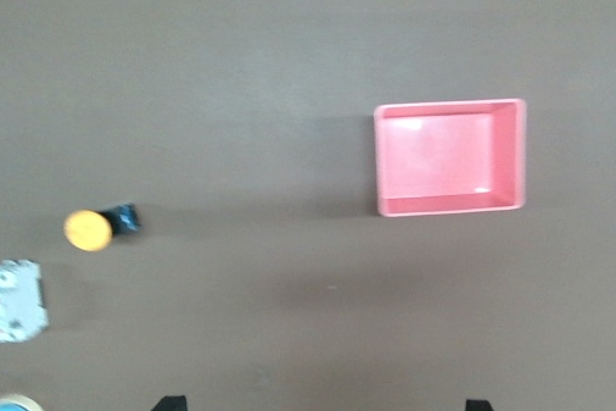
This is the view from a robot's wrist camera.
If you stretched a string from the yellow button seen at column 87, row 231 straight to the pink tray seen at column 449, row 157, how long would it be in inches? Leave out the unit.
15
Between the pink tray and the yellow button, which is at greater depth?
pink tray
